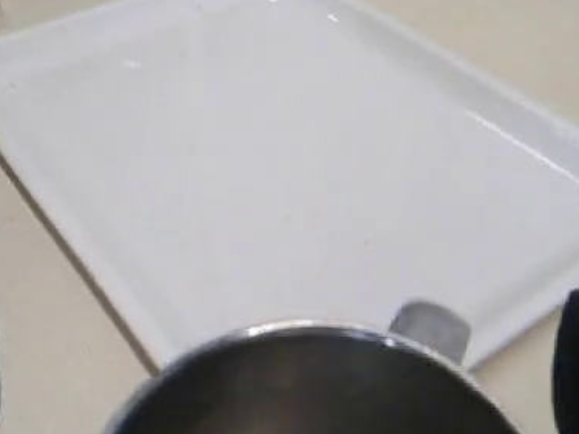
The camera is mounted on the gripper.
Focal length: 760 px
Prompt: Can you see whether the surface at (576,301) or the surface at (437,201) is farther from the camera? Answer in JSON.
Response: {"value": "surface at (437,201)"}

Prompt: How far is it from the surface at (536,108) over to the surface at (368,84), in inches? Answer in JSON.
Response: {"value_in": 3.0}

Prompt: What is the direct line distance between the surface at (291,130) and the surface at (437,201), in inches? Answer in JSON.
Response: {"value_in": 2.8}

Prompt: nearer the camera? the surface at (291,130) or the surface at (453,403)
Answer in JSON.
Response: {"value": "surface at (453,403)"}

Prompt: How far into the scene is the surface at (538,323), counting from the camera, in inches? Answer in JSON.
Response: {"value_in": 10.1}

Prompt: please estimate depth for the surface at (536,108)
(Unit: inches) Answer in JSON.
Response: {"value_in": 13.0}

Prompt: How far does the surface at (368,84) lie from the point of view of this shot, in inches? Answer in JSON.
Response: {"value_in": 14.1}

